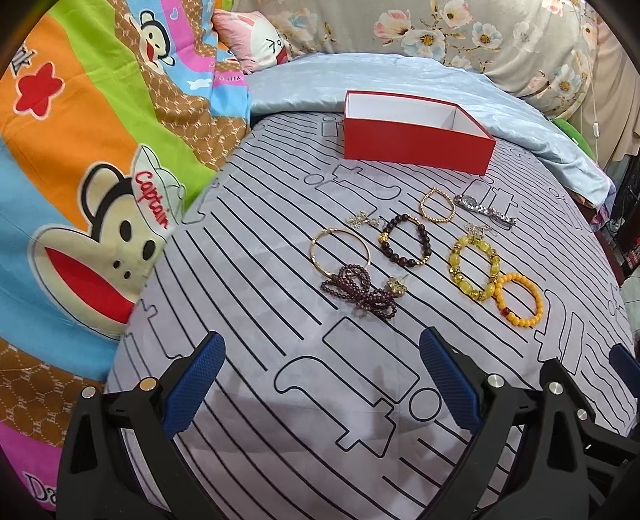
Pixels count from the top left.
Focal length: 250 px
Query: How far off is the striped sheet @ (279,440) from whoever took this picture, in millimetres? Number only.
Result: 134
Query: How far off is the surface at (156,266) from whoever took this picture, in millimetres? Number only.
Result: 232
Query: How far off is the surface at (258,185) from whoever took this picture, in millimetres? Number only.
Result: 302
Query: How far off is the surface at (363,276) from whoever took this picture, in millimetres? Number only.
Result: 214
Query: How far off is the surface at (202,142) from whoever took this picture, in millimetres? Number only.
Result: 417
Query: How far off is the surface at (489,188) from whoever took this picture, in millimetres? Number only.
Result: 287
